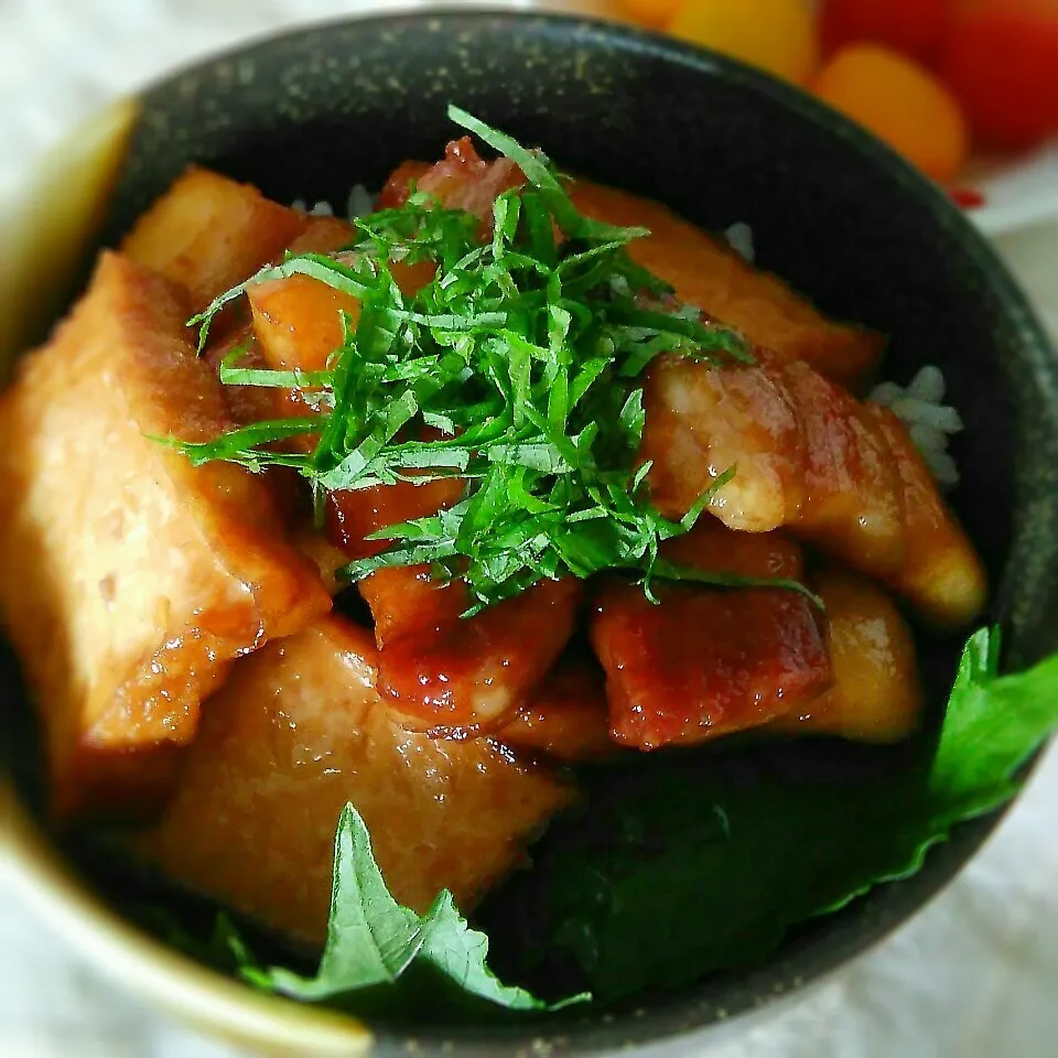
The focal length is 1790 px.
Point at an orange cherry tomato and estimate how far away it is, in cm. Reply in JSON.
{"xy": [898, 106], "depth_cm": 28.9}
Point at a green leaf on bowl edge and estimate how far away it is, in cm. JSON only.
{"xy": [390, 947], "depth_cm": 16.8}
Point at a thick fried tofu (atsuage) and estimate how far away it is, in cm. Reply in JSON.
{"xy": [326, 765], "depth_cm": 18.6}
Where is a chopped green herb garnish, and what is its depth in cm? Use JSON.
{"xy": [487, 385], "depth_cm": 17.8}
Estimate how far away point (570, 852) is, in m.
0.190
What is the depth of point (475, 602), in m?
0.179
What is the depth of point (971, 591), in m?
0.190
